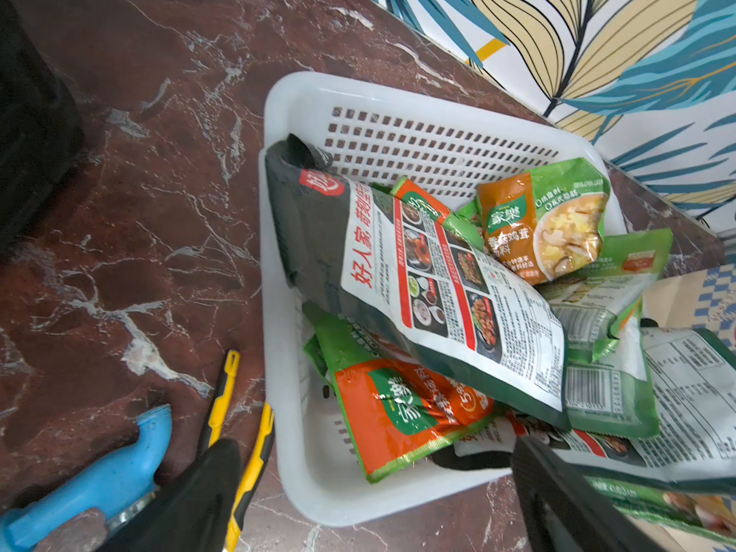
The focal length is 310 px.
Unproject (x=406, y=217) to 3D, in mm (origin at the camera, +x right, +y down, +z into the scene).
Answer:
(32, -44, 248)

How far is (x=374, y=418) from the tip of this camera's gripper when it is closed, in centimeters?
10.0

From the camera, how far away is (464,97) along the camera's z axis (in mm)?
427

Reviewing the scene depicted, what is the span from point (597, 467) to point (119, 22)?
49.3 cm

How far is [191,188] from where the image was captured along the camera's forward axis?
0.895 ft

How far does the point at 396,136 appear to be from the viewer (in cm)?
26.8

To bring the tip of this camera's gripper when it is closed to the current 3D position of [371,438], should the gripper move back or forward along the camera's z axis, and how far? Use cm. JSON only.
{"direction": "forward", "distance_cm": 9.0}

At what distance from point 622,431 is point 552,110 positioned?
487 millimetres

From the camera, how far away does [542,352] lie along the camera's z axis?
8.62 inches

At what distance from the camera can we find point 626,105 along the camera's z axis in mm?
471

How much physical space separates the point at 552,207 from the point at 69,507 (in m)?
0.430

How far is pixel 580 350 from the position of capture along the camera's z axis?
241 mm

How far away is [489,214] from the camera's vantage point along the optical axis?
1.106 ft

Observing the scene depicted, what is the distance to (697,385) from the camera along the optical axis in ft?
0.679

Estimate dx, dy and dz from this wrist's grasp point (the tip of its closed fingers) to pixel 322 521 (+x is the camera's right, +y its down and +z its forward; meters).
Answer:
(-0.025, 0.067, 0.063)

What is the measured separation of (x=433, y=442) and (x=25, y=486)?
0.256 meters

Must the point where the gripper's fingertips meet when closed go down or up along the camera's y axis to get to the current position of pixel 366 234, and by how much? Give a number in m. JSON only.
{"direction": "up", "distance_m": 0.073}

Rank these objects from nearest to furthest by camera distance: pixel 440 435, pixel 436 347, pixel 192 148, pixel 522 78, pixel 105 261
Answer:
pixel 436 347
pixel 440 435
pixel 105 261
pixel 192 148
pixel 522 78

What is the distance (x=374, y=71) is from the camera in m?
0.379

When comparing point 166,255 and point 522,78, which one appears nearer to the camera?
point 166,255

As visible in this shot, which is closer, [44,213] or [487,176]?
[44,213]

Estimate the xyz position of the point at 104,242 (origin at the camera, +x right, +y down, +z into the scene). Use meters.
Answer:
(-0.201, -0.024, 0.242)

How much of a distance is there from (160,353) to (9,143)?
0.147m

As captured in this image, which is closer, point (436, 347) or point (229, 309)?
point (436, 347)

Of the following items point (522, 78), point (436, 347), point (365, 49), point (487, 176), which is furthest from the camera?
point (522, 78)

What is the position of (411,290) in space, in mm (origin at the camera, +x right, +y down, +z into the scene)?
(27, 9, 189)

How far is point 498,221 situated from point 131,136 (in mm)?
353
